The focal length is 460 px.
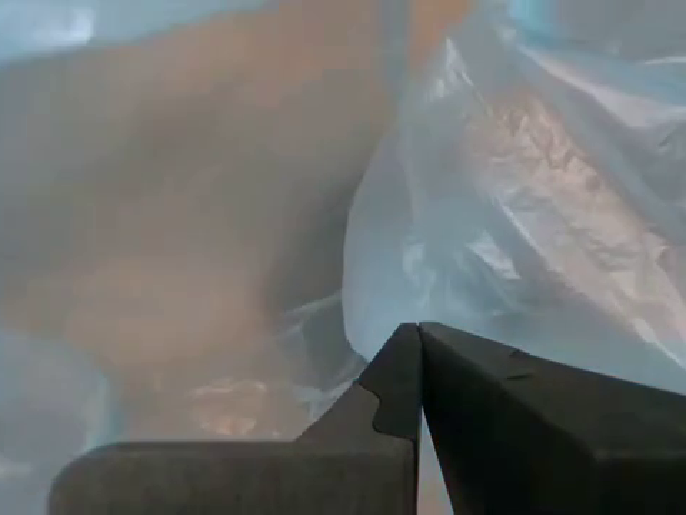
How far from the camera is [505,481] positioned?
60 millimetres

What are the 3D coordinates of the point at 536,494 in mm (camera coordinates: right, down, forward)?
(23, 28, 53)

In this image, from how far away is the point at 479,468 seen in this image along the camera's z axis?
6.8 centimetres

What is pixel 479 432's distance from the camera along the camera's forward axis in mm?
68

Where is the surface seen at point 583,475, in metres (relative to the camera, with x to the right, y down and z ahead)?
(0.023, 0.021, 0.043)

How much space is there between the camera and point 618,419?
46 millimetres

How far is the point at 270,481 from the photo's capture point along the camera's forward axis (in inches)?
1.39

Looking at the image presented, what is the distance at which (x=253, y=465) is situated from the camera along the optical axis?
1.39 inches

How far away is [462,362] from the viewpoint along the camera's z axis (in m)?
0.073

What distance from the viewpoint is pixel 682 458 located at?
3.7cm

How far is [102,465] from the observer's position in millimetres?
36
